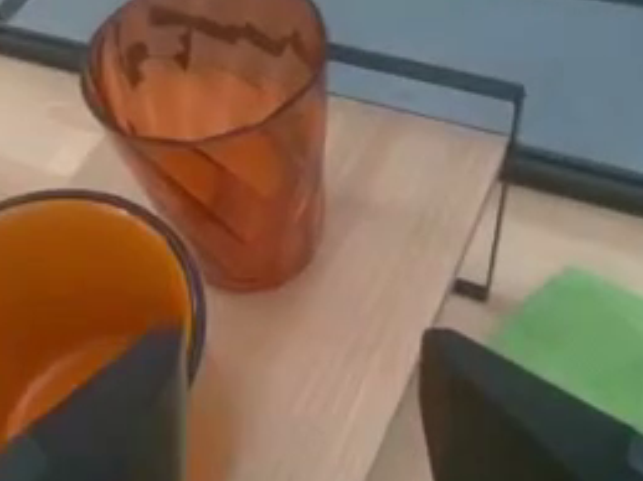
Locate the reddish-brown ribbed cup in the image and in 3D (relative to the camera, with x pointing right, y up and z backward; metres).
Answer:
(207, 115), at (-0.050, 0.054, -0.346)

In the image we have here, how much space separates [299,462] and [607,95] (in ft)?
5.31

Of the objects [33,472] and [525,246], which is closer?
[33,472]

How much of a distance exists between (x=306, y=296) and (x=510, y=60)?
1626 mm

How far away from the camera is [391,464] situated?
458 millimetres

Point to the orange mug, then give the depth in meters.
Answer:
[23, 338], 0.306 meters

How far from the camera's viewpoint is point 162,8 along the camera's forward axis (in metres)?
0.31

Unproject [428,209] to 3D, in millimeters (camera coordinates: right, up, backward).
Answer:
(48, 14, -377)

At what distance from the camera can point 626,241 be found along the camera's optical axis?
1.732 ft

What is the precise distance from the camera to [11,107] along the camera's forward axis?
0.66 metres

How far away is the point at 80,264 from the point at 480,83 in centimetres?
19.5

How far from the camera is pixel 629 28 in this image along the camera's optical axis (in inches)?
73.84

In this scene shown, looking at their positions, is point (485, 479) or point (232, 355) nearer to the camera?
point (485, 479)

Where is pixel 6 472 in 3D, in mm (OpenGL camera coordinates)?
(-25, -19, -63)

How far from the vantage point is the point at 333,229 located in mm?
375

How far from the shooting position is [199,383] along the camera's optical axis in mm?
335

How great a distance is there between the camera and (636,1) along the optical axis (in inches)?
75.56

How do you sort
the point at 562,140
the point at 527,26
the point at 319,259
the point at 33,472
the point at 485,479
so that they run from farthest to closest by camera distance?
the point at 527,26
the point at 562,140
the point at 319,259
the point at 485,479
the point at 33,472

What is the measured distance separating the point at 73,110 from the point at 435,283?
1.333 ft
